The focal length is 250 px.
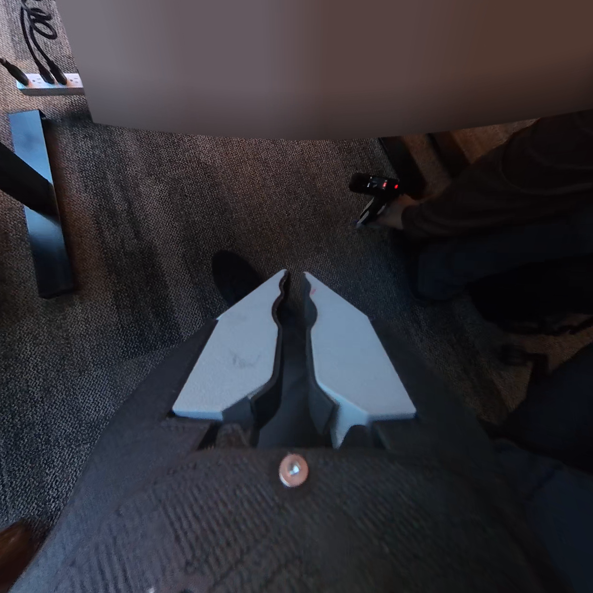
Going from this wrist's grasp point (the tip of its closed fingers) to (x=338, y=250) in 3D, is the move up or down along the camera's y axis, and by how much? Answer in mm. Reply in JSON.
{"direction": "up", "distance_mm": 123}

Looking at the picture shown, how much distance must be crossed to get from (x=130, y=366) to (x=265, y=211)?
547mm

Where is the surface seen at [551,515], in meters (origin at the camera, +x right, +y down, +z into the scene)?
(0.163, 0.140, 0.159)

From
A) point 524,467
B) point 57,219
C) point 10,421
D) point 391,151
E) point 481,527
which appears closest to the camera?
point 481,527

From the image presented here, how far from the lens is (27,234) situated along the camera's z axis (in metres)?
0.65

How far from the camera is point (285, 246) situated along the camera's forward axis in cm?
73.1

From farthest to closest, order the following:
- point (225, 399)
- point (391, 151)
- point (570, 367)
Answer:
point (391, 151), point (570, 367), point (225, 399)

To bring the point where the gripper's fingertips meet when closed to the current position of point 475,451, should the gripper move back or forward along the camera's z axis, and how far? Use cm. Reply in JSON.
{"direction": "back", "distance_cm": 9.6}

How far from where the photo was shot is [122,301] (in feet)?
2.10

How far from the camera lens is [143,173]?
2.397ft

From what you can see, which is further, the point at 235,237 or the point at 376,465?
the point at 235,237

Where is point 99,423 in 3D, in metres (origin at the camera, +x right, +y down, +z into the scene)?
(-0.453, 0.292, 0.571)

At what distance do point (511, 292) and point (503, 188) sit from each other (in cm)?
36.0

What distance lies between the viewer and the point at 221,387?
70mm

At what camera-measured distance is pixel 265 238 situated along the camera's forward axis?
72.9 centimetres

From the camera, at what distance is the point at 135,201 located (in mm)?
708

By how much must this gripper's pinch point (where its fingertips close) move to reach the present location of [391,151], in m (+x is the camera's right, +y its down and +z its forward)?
(0.317, -0.470, 0.681)

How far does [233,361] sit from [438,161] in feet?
3.46

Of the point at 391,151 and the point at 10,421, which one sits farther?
the point at 391,151

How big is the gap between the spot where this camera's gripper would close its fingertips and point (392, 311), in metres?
0.64

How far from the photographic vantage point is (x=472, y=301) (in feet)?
2.57

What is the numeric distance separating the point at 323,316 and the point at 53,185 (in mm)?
930

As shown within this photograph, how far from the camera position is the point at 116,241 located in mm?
675

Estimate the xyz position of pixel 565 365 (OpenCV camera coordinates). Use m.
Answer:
(0.275, 0.071, 0.254)

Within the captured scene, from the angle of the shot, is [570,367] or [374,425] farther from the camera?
[570,367]

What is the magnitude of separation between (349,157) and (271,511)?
3.120 ft

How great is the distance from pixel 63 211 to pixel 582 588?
1.03 meters
